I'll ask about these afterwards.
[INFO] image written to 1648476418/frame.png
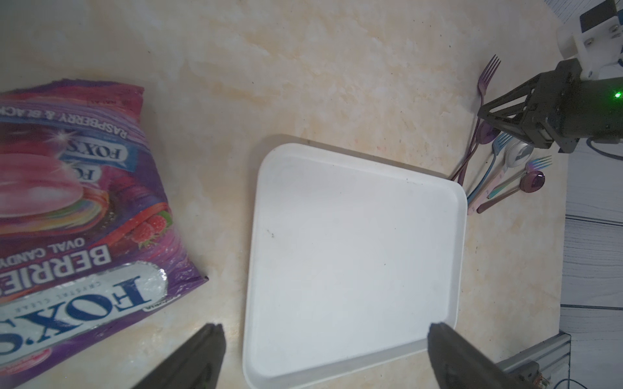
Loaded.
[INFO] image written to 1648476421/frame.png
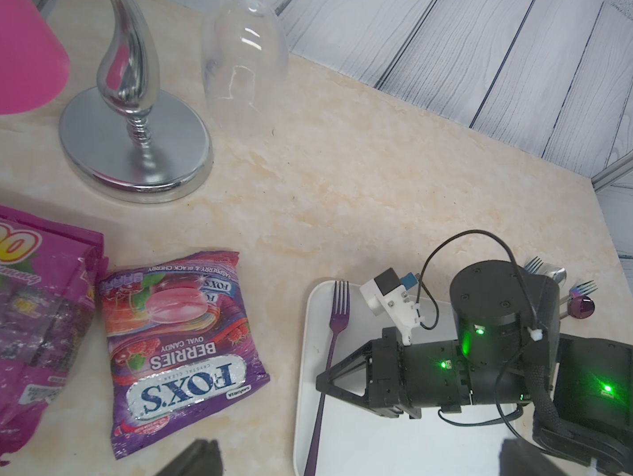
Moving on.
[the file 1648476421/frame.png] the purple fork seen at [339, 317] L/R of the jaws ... Left.
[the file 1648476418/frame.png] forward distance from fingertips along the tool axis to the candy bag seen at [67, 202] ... 5.3 cm.
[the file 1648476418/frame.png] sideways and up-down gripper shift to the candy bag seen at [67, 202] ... Left: 14.7 cm, up: 3.2 cm.
